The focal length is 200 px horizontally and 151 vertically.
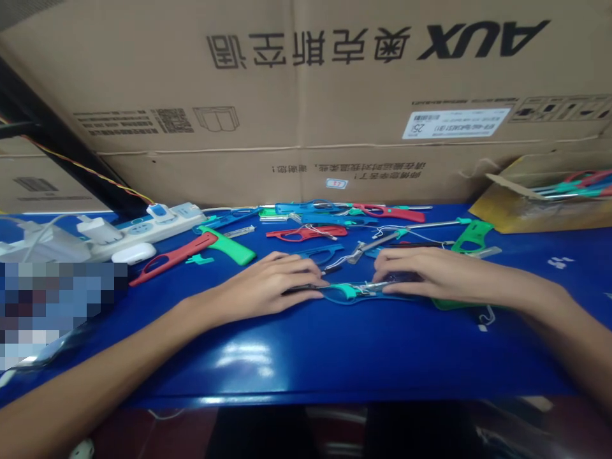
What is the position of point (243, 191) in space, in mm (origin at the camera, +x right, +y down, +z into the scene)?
(-134, -106, 434)

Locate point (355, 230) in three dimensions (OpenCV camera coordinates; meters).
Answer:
(0.096, 0.002, 0.397)

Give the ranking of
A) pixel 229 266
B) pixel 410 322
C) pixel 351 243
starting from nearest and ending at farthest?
pixel 410 322, pixel 229 266, pixel 351 243

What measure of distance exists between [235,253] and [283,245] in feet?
0.272

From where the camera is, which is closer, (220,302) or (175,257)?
(220,302)

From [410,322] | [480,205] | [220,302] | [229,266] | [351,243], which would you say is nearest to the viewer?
[220,302]

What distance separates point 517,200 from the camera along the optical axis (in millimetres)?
360

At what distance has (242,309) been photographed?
220mm

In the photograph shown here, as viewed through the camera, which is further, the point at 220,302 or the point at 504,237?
the point at 504,237

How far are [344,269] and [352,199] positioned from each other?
22.1 cm

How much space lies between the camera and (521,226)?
37.2 cm

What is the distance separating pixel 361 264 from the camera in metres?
0.337

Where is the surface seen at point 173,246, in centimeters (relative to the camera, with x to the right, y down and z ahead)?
(-25.0, 4.3, 38.4)

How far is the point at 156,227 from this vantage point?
0.378 meters

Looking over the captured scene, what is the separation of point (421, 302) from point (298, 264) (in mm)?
174

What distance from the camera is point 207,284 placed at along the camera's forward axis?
1.027 feet

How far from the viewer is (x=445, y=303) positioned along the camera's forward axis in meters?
0.271

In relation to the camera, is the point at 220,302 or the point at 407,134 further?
the point at 407,134

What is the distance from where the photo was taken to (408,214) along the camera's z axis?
0.431 m

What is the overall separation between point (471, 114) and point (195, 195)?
51.6cm

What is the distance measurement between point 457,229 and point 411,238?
0.347ft

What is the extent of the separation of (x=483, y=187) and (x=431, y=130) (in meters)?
0.229

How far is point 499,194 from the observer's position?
15.06 inches
